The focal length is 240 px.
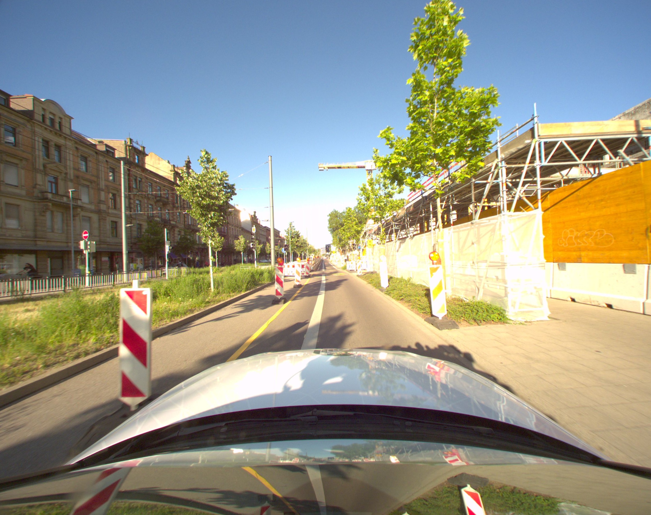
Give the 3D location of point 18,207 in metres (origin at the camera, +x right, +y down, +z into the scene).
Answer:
(-30.48, -4.73, 23.87)

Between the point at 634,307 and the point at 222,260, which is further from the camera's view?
the point at 222,260

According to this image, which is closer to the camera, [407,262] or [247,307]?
[247,307]

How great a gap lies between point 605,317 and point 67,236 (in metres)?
42.7

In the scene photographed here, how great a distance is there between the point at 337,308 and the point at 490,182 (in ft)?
16.5

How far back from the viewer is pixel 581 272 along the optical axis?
20.2ft

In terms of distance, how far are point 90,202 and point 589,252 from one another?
148 feet

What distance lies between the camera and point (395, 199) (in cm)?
1533

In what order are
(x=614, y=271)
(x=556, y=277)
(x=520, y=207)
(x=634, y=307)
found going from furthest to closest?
(x=520, y=207) → (x=556, y=277) → (x=614, y=271) → (x=634, y=307)

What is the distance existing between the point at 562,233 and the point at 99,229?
1758 inches

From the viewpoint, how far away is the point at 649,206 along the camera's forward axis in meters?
4.80

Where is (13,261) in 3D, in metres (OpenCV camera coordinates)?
(-30.19, 0.51, 23.26)

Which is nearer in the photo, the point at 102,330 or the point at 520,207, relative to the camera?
the point at 102,330

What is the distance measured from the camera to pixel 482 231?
5.89m

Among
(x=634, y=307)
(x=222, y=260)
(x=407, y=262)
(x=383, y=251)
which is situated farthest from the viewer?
(x=222, y=260)

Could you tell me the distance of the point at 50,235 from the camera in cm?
2635

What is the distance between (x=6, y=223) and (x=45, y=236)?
313cm

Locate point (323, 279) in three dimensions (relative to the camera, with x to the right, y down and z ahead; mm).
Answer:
(-504, 1637, 17387)

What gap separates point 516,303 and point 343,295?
5.65 meters

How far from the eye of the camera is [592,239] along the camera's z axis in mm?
5855

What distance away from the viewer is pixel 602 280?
5.68 metres

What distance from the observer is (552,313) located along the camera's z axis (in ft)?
17.4

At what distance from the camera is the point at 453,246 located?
7297 mm
